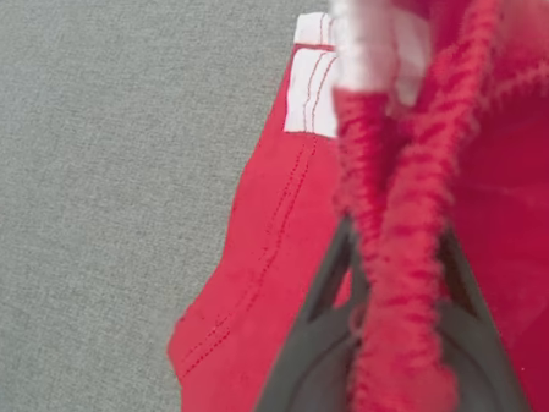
depth reading for point (83, 50) ... 35.4 centimeters
point (247, 356) camera distance ... 21.9 centimeters
point (32, 4) observed depth ... 41.0 centimeters
point (132, 202) z-depth ... 29.0 centimeters
camera range to point (94, 221) ... 30.0 centimeters
depth to point (164, 89) ... 30.4 centimeters
point-to-point distance point (132, 202)–point (83, 50) ... 11.6 centimeters
estimated depth of point (94, 275) ... 28.9 centimeters
